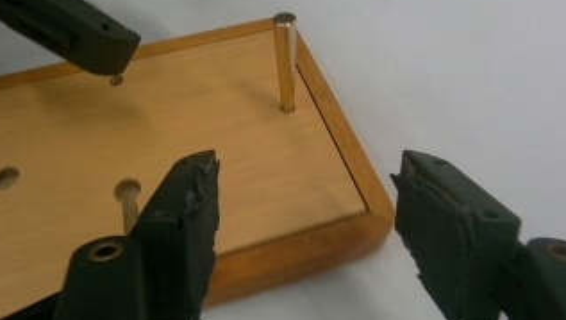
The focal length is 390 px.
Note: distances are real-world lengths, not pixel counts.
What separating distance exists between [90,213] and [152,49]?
8.4 cm

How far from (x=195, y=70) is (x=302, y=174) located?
7.0cm

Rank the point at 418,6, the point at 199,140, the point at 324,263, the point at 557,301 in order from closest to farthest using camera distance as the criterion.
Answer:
the point at 557,301, the point at 324,263, the point at 199,140, the point at 418,6

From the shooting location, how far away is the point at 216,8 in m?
0.23

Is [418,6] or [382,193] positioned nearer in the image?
[382,193]

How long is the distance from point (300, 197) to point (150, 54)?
9.9 centimetres

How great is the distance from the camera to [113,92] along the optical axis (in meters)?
0.16

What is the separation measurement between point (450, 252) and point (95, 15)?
12.7 centimetres

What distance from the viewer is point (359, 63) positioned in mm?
203

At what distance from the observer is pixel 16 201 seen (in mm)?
135

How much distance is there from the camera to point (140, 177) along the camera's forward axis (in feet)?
0.46

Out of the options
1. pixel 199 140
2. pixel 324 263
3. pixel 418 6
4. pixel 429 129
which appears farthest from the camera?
pixel 418 6

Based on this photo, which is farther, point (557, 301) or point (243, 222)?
point (243, 222)

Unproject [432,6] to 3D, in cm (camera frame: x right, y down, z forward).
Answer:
(8.9, -9.1, 23.0)

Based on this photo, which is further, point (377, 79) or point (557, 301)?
point (377, 79)

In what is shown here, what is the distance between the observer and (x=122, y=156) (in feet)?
0.48

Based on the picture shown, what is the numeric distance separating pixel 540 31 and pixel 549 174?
98 millimetres

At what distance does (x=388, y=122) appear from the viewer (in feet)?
0.59

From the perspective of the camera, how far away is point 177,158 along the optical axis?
0.14 meters

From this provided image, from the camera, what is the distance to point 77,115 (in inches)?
6.17

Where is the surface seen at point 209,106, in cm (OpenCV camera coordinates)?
(-3.0, -2.2, 15.8)

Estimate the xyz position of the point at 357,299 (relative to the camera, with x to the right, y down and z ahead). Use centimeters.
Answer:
(2.6, 4.9, 13.7)

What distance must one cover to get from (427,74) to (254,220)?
126 millimetres
